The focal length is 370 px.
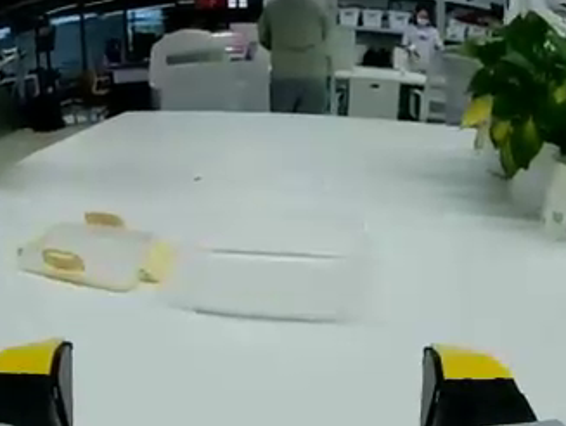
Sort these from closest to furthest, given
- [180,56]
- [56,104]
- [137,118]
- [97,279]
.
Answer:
[97,279], [137,118], [180,56], [56,104]

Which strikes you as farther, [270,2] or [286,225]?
[270,2]

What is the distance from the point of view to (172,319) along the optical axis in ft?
1.045

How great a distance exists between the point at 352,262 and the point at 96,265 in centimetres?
29.1

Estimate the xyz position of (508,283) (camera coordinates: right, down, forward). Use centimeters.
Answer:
(26.8, 8.6, 37.0)

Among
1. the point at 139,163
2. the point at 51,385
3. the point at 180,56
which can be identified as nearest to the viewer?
the point at 51,385

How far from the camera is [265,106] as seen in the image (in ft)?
4.876

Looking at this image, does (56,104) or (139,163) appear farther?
(56,104)

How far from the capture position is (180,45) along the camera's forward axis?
2.247 metres

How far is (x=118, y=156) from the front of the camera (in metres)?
0.749

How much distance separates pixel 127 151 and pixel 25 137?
450.4 centimetres

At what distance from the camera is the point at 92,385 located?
23.7 cm

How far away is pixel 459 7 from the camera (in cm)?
469.1

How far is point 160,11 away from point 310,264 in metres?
5.281

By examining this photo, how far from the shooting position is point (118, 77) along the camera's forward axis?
4420 millimetres

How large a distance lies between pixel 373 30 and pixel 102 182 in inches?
209.69

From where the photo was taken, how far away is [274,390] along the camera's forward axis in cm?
25.5

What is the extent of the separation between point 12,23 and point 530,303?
672.1 centimetres

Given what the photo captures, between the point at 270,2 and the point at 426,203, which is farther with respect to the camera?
the point at 270,2

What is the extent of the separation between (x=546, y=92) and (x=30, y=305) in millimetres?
711

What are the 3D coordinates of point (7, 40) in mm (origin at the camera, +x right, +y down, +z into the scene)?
(-4373, -2757, 4174)

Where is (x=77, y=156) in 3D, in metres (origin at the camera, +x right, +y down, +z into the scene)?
(-0.481, -0.128, 0.755)

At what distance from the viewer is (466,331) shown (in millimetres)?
307
